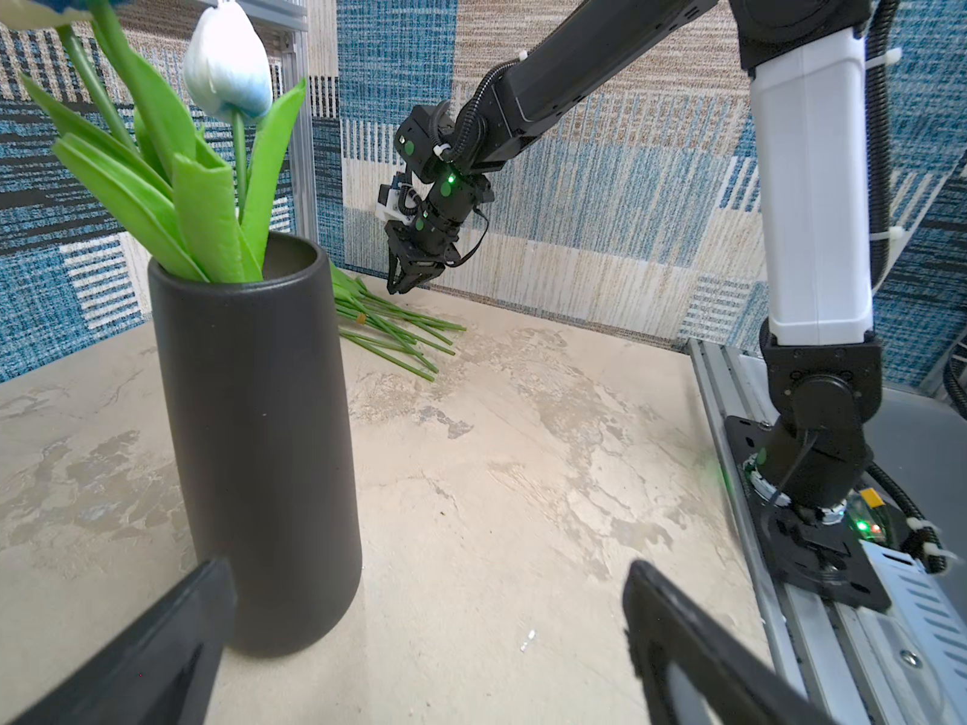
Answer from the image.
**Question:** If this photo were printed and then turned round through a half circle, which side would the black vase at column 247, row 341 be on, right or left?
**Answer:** right

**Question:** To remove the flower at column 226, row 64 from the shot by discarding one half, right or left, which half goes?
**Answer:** left

